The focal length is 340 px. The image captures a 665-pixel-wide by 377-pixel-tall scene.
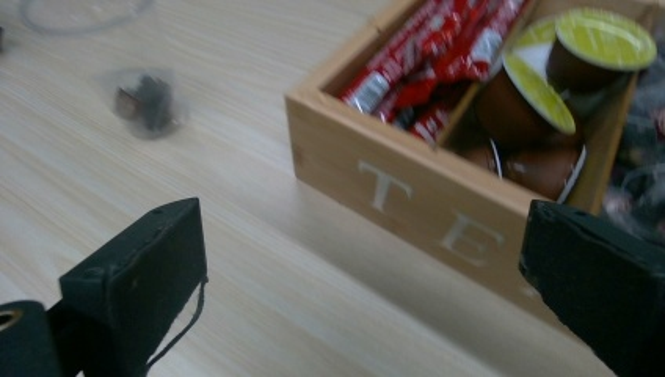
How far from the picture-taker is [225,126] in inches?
10.39

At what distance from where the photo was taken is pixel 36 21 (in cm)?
18.6

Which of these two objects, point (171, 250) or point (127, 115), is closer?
point (171, 250)

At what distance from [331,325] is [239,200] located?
0.329 feet

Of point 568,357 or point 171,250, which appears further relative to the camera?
point 568,357

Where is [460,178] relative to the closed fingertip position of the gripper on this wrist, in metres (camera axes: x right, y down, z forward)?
(0.047, -0.011, 0.035)

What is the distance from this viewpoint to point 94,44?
18.4 cm

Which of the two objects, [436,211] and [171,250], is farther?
[436,211]

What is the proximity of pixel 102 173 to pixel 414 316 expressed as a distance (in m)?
0.228

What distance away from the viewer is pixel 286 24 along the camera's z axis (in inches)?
13.47

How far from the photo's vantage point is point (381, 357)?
17.5 centimetres

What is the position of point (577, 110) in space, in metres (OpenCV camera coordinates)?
(0.152, -0.048, 0.209)

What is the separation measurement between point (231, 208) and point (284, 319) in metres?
0.081

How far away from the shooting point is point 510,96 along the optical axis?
0.163 metres

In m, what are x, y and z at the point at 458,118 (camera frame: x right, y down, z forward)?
(0.063, -0.034, 0.168)

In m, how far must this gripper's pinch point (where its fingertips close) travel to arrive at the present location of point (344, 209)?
0.111

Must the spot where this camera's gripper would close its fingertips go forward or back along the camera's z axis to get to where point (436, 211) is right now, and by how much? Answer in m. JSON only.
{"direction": "forward", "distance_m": 0.059}

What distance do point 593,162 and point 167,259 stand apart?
0.190 m

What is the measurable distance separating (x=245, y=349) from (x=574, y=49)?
0.788ft

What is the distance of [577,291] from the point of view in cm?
7.2

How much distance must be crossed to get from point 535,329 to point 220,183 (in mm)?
210

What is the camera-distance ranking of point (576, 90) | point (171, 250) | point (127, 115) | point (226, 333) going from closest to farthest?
point (171, 250)
point (226, 333)
point (576, 90)
point (127, 115)

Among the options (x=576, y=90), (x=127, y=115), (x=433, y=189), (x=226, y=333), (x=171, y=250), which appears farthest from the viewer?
(x=127, y=115)

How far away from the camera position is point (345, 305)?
0.622 ft

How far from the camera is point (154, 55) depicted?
8.31 inches

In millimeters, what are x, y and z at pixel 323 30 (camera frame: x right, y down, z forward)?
(-8, -156, 337)

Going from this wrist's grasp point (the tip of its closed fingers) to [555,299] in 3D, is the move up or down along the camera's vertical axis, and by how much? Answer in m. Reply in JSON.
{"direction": "down", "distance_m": 0.019}
